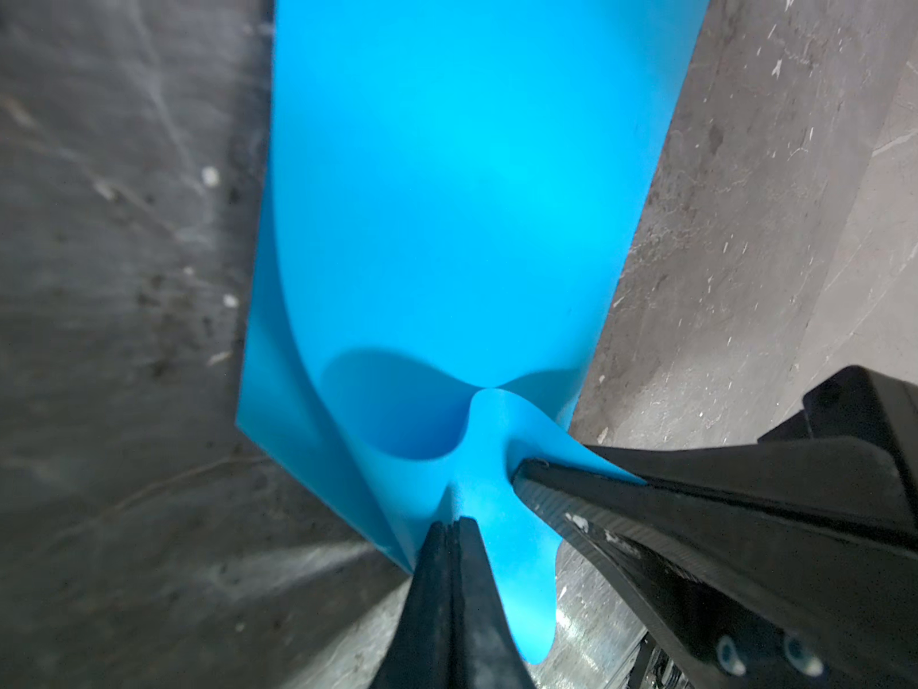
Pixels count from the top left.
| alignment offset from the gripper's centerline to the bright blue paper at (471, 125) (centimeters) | 0.4 right; 8.7 up |
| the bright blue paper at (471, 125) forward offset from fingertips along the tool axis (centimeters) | 1.2 |
